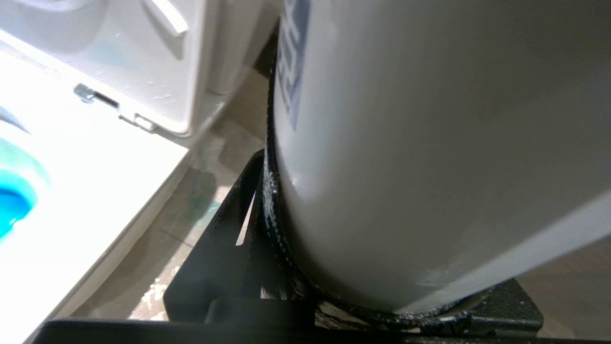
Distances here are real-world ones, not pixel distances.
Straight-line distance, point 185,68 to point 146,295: 59 centimetres.
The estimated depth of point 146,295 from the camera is 69 centimetres.
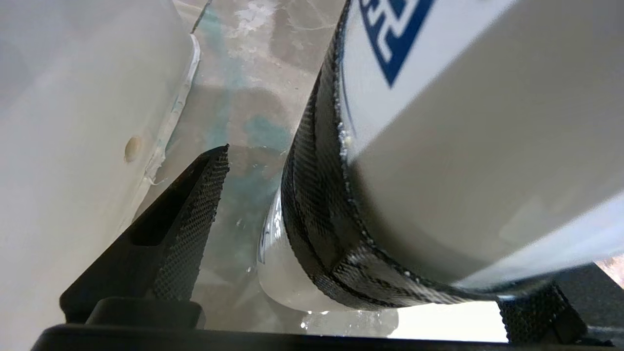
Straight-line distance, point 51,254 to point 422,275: 18 centimetres.
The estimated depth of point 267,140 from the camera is 27 centimetres.
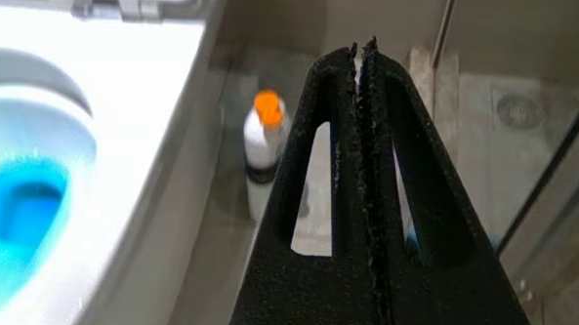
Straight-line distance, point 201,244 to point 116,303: 39 centimetres.
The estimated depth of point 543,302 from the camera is 94 centimetres.
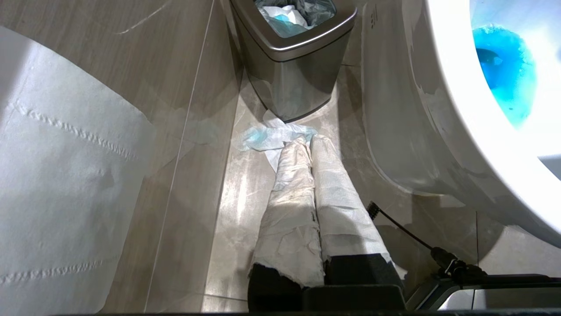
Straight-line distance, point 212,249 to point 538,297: 59 centimetres.
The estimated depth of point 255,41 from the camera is 50 centimetres.
